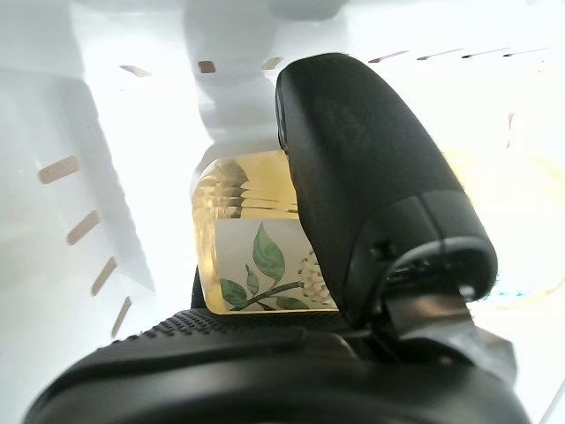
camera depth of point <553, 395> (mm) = 226
